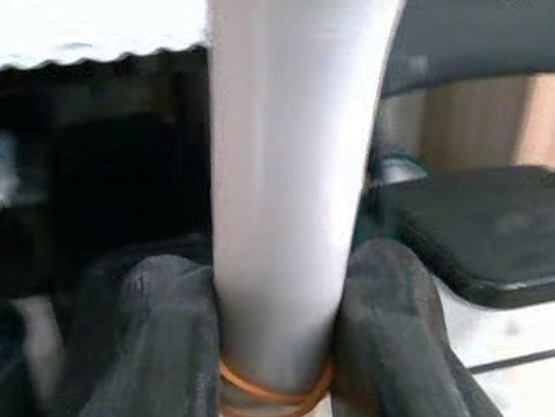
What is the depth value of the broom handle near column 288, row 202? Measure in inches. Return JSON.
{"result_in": 2.9}
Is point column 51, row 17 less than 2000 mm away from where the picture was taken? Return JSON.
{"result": true}
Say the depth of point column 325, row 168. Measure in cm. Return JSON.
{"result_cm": 7.2}
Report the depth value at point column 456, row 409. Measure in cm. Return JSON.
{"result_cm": 6.3}
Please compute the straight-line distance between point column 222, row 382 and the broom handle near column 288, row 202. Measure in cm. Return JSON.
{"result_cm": 3.6}
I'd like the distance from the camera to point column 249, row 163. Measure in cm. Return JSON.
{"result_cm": 7.3}
